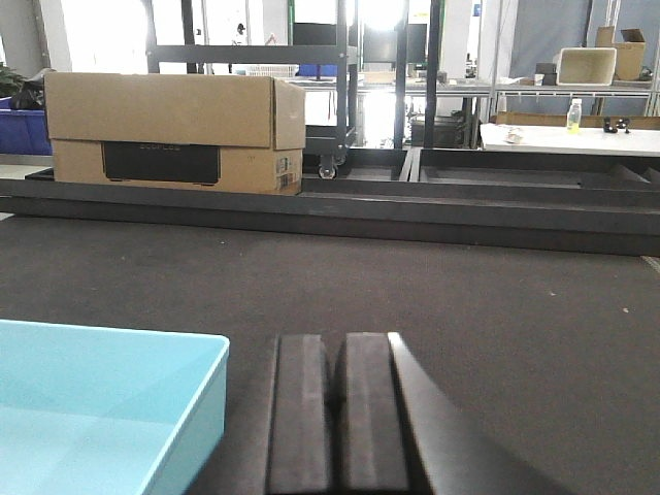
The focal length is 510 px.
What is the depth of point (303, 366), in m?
0.097
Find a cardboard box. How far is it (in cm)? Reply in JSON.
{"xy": [191, 131], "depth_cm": 103.0}
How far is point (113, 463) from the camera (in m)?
0.447
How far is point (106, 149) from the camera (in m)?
1.081
